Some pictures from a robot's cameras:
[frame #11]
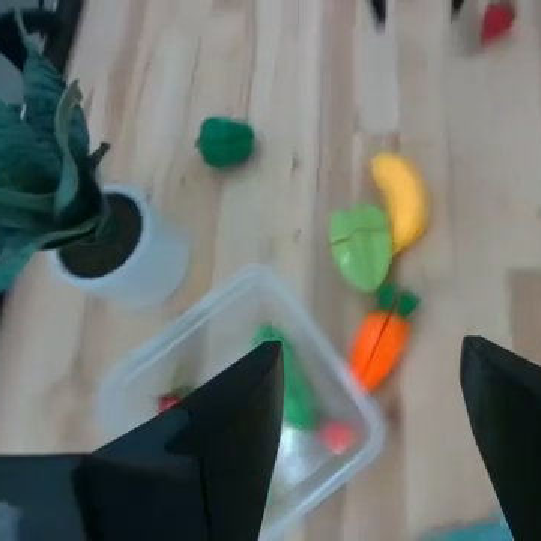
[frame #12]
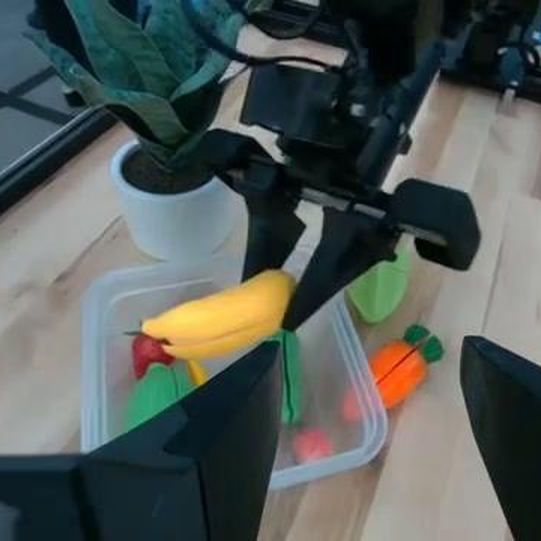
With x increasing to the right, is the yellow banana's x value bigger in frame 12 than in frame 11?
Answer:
no
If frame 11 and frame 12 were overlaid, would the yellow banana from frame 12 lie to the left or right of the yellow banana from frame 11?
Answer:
left
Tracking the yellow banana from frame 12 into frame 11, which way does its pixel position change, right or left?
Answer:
right
